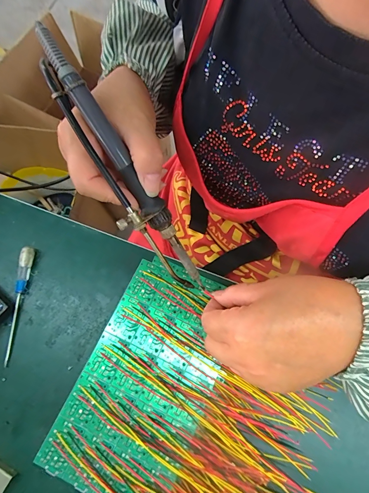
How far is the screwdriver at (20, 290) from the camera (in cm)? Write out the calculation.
Opposite edges: (33, 248), (4, 366)
Real span across the line of sight ≈ 13.4 cm
Span in pixels = sqrt((33 - 4)^2 + (366 - 248)^2) = 122 px
Focal length ≈ 290 px
Distance = focal length * real span / span in pixels = 290 * 13.4 / 122 = 31.9 cm
